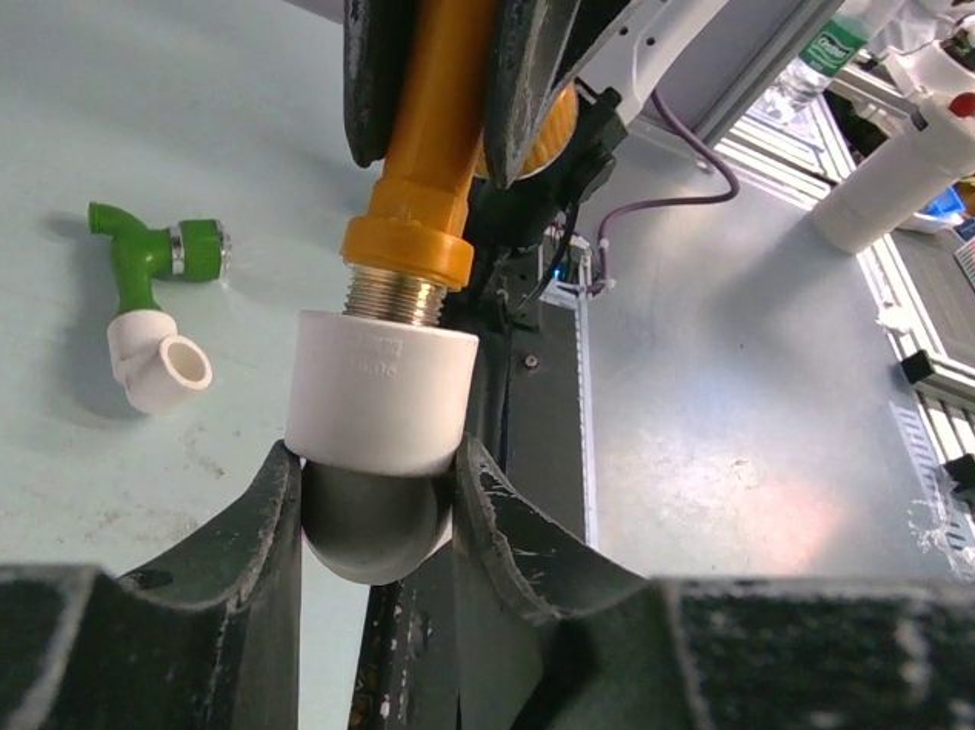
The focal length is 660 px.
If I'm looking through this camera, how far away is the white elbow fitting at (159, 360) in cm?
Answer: roughly 33.3 cm
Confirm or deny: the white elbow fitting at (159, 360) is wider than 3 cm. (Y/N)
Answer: Y
